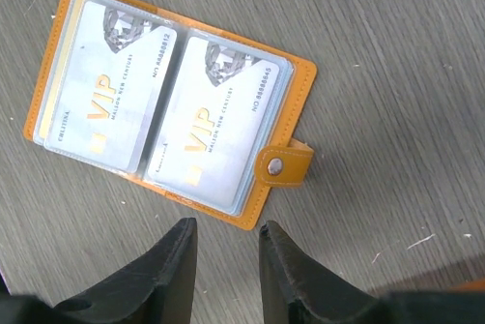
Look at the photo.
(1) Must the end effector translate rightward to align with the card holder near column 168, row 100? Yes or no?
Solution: No
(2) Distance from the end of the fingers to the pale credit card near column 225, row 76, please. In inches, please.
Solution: Approximately 4 inches
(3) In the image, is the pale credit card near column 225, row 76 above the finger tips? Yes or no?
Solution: Yes
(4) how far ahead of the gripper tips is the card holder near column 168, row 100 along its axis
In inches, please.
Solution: Approximately 4 inches
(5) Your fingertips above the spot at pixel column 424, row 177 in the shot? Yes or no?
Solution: No
